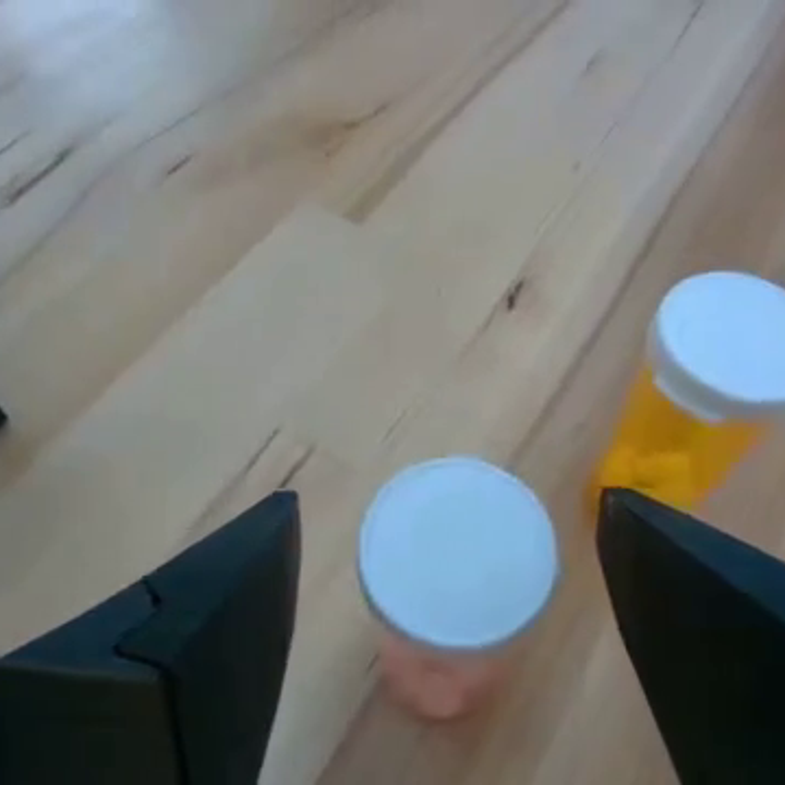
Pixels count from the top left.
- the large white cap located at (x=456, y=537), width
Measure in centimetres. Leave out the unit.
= 2.5
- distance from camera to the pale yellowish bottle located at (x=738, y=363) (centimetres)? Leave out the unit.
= 10.8
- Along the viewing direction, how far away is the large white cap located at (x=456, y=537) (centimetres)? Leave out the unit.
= 9.1
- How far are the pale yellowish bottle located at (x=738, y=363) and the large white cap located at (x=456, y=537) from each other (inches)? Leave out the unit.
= 2.1
